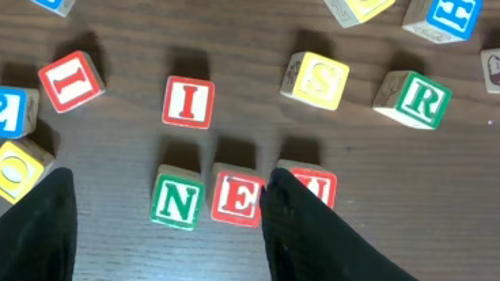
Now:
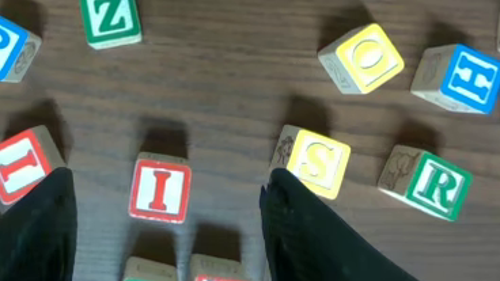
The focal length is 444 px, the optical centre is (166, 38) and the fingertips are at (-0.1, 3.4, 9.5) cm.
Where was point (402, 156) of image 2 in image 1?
[394, 79]
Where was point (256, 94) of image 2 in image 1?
[268, 28]
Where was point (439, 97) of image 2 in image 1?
[425, 27]
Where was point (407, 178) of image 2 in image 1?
[397, 94]
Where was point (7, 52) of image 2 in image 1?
out of view
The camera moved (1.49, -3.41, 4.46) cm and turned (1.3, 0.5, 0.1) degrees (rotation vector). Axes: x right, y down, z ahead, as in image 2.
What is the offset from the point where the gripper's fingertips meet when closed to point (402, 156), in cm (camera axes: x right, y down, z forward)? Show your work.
Match in image 1: (394, 79)
Lens distortion: small
Corrected for the turn = (394, 79) rotated by (-1.3, -0.5, -0.1) degrees = (390, 89)
Shift in y = 89 - 156 = -67 px
Pixels from centre = 89 - 38 = 51 px
Depth = (focal length × move down - pixels from centre × move ahead) / shift = (444 × (-3.41) - 51 × 4.46) / (-67) = (-1514.04 - 227.46) / (-67) = -1741.5 / (-67) = 26.0 cm
Right of the camera ≈ 14.0 cm
Down from the camera ≈ 7.0 cm
Offset = (right, down, depth) - fingertips = (14.0, 7.0, 26.0) - (-0.1, 3.4, 9.5) = (14.1, 3.6, 16.5) cm
Between the fingers? no
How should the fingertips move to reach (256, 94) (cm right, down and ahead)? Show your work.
Match in image 1: (268, 28)
Lens distortion: small
Corrected for the turn = (268, 28) rotated by (-1.3, -0.5, -0.1) degrees = (264, 38)
Shift in y = 38 - 94 = -56 px
Pixels from centre = 38 - 38 = 0 px
Depth = (focal length × move down - pixels from centre × move ahead) / shift = (444 × (-3.41) - 0 × 4.46) / (-56) = (-1514.04 - 0) / (-56) = -1514.04 / (-56) = 27.0 cm
Right of the camera = (x - centre x) × depth / focal length = (256 - 166) × 27.0 / 444 = 5.5 cm
Down from the camera = (y - centre y) × depth / focal length = (94 - 38) × 27.0 / 444 = 3.4 cm
Offset = (right, down, depth) - fingertips = (5.5, 3.4, 27.0) - (-0.1, 3.4, 9.5) = (5.6, 0.0, 17.5) cm
Between the fingers? no
